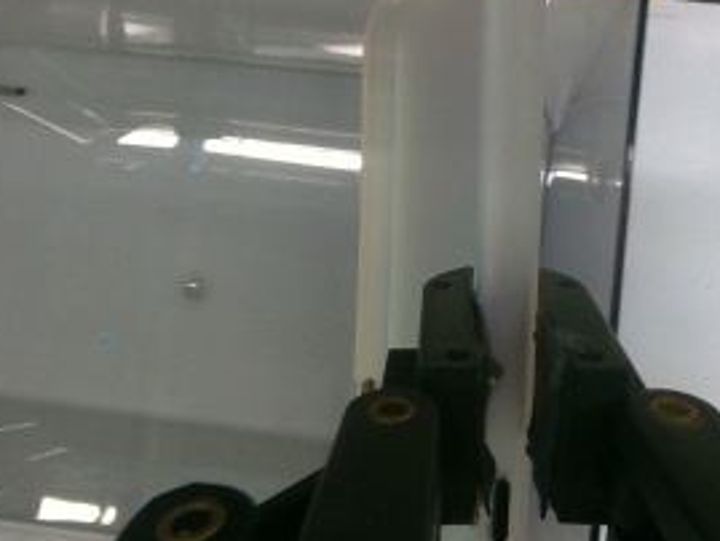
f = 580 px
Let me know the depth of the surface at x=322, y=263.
7.8 in
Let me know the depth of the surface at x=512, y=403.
3.4 in
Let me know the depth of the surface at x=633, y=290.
7.1 in
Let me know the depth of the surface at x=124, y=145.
8.4 in
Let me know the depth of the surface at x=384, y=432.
2.7 in
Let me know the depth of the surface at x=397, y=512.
2.2 in
